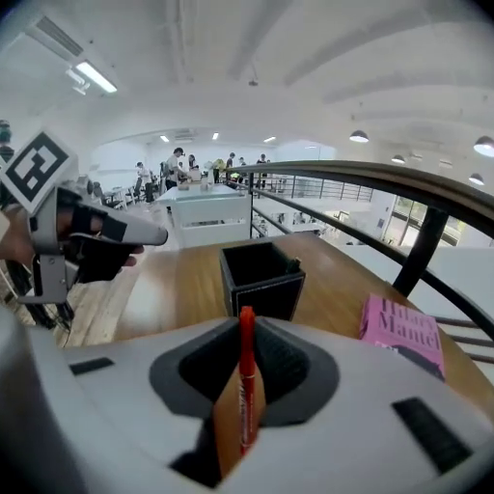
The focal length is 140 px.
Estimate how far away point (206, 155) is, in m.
4.149
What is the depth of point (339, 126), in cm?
315.1
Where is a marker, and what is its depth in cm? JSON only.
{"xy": [246, 317], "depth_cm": 10.3}
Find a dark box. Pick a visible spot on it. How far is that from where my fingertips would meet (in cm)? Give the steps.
Where the fingertips would meet: pixel (237, 313), depth ≈ 10.7 cm
Dark box: pixel (259, 292), depth ≈ 14.3 cm
Forward = object depth - fingertip depth = 14.3 - 10.7 = 3.6 cm
Right of the fingertips ≈ 2.0 cm
Down from the fingertips ≈ -0.5 cm
Total distance = sqrt(forward^2 + right^2 + down^2) = sqrt(3.6^2 + 2.0^2 + (-0.5)^2) = 4.1 cm
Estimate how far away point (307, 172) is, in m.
0.598
